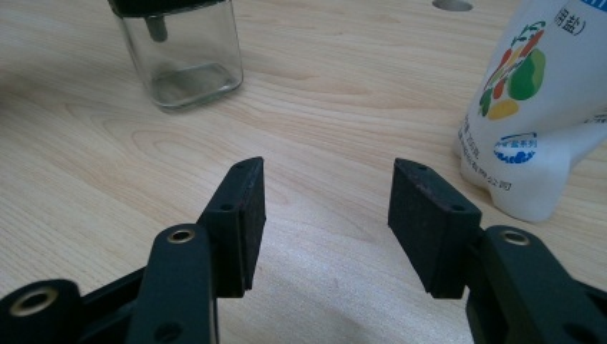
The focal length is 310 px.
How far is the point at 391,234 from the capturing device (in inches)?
6.17

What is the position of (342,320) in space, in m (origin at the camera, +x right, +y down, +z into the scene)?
(0.016, 0.061, 0.127)

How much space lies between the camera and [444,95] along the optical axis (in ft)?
0.82

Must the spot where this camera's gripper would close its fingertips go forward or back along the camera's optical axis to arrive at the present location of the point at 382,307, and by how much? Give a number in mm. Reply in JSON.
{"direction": "forward", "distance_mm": 19}

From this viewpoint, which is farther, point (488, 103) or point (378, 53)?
point (378, 53)

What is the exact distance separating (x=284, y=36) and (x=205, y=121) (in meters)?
0.16

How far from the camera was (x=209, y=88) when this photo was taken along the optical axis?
0.728 feet

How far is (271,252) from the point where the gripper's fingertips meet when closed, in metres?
0.06

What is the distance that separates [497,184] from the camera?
6.16 inches

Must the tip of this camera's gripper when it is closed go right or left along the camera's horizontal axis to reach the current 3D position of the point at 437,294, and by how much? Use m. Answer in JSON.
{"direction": "right", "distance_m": 0.025}

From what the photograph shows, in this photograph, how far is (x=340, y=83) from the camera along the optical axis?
261 millimetres

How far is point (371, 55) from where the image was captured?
299 mm

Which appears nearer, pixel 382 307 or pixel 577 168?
pixel 382 307

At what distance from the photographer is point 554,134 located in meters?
0.14

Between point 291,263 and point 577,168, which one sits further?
point 577,168

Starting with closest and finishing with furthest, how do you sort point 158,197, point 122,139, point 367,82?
1. point 158,197
2. point 122,139
3. point 367,82

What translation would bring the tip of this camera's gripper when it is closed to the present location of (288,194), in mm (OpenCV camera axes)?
(-17, 6, 63)

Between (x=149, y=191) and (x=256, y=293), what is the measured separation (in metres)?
0.09

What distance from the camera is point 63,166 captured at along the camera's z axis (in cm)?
19.1

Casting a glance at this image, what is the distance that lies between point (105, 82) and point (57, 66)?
65 mm

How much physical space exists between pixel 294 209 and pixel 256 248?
8.0 cm

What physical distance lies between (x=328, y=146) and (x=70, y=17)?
38.3cm

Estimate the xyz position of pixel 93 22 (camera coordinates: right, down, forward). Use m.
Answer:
(-0.246, -0.176, 0.364)

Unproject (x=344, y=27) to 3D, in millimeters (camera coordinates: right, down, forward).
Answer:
(46, -160, 346)

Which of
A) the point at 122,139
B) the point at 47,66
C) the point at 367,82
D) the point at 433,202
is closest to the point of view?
the point at 433,202

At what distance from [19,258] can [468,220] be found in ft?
0.63

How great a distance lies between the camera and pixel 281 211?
0.548 ft
